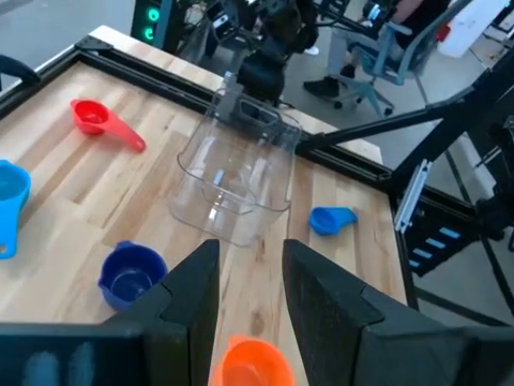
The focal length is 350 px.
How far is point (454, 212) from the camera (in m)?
0.780
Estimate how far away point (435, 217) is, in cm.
78.7
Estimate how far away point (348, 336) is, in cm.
6.4
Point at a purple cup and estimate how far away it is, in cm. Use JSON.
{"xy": [134, 267], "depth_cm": 44.5}
